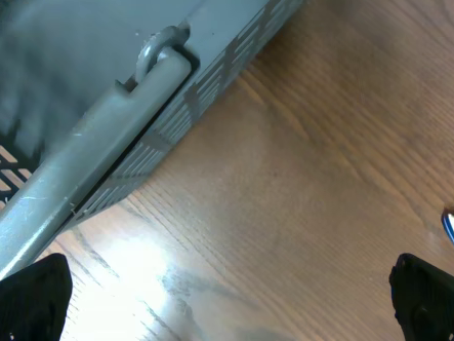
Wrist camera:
**Question:** Where does the grey basket @ (104, 125) sit laterally compared with the fingertips? No need to be exact. Use a full sentence.
**Answer:** Compared with the fingertips, the grey basket @ (104, 125) sits off to the side by 2 inches left.

**Question:** Which way, up or down in its own camera frame, should the end effector shift to point directly at the grey basket @ (104, 125)? Use a full sentence.
**Answer:** In my own camera frame, to point at the grey basket @ (104, 125) I have to go up.

